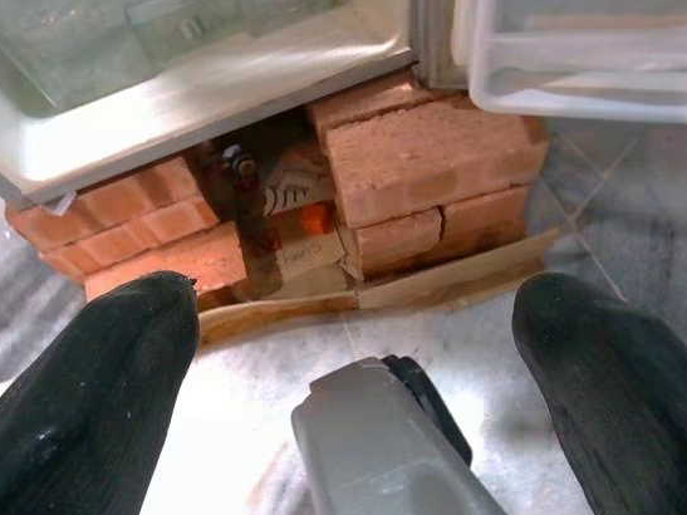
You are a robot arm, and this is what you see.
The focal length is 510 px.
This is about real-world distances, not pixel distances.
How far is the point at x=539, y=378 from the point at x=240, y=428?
530mm or so.

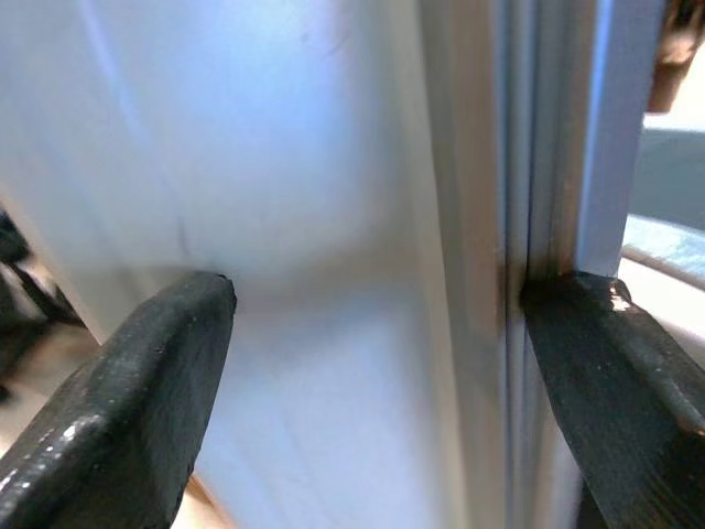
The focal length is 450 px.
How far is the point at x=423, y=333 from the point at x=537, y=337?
28mm or so.

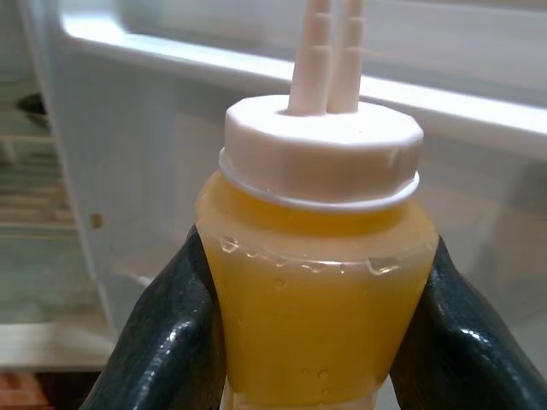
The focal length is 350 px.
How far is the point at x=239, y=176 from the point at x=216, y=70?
132mm or so.

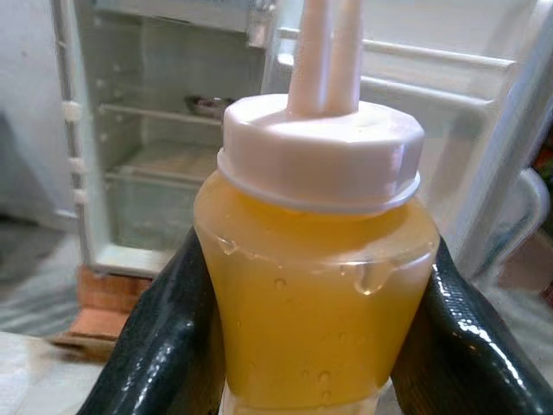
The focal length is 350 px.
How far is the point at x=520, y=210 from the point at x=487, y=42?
319mm or so.

